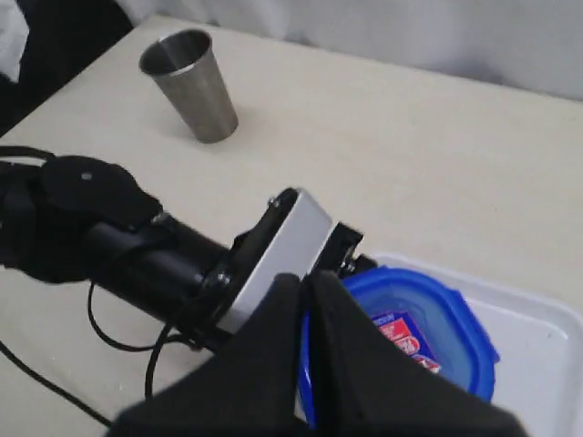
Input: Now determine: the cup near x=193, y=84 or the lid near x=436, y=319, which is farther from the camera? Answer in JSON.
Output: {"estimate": "cup"}
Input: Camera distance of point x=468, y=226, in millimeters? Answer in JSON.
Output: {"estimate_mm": 432}
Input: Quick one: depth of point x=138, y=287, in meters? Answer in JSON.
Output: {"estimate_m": 0.241}
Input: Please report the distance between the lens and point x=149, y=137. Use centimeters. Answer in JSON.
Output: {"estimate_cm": 63.5}
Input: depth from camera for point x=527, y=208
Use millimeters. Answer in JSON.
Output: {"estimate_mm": 429}
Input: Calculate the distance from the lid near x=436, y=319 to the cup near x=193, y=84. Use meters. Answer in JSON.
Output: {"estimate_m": 0.400}
